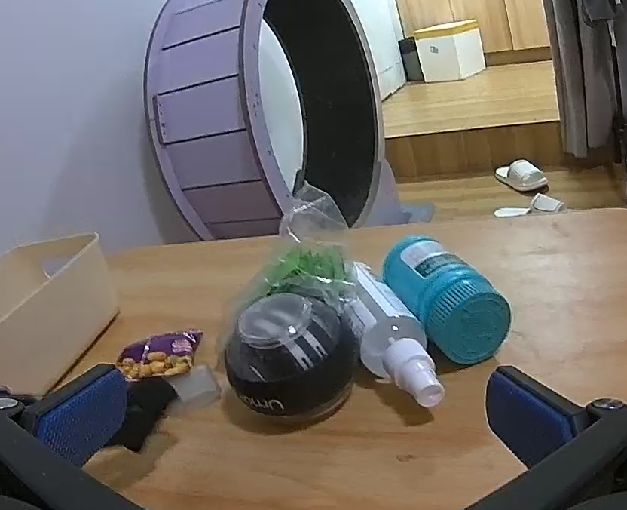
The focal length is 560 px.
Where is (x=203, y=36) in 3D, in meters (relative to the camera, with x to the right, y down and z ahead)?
(-0.241, -0.479, 1.155)

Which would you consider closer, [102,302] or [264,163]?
[102,302]

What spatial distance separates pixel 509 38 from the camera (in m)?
3.147

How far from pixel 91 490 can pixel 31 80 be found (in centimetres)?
119.0

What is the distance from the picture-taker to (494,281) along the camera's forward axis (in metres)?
0.366

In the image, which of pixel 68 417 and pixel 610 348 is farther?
pixel 610 348

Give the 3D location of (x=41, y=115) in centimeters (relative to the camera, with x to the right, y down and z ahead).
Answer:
(-57.8, -29.4, 107.2)

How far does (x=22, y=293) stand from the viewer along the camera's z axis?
497 mm

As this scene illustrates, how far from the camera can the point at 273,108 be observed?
5.963 ft

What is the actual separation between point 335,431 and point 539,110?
2.125 metres

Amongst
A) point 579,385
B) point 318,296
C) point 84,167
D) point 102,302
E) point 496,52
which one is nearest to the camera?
point 579,385

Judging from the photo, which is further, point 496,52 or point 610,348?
point 496,52

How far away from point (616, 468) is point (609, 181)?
1.895 metres

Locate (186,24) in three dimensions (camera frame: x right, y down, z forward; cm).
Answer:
(-29.1, -52.7, 119.1)

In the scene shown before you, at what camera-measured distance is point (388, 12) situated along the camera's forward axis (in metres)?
3.171

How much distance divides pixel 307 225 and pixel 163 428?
5.73 inches

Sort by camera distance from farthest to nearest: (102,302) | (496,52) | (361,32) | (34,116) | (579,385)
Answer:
(496,52), (361,32), (34,116), (102,302), (579,385)

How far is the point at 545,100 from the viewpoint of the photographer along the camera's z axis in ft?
7.253

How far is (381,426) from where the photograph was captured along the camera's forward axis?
0.892 ft

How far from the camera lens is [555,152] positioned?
6.371ft

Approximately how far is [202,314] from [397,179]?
1903 millimetres

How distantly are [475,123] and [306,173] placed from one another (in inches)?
30.07

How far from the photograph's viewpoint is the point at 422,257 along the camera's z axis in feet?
1.072
